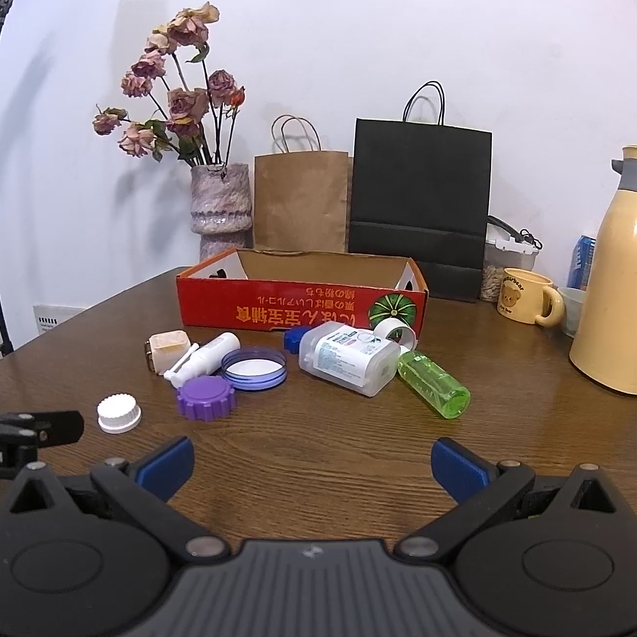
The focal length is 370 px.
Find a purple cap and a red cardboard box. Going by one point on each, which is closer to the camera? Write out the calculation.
Purple cap: at (207, 398), depth ≈ 30.4 cm
Red cardboard box: at (304, 306), depth ≈ 45.8 cm
Compare the depths: 30.4 < 45.8
Closer to the camera: purple cap
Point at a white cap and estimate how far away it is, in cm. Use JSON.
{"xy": [119, 413], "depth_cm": 28.0}
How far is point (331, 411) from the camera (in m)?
0.324
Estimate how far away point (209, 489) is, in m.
0.233
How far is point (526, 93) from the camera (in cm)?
53.0
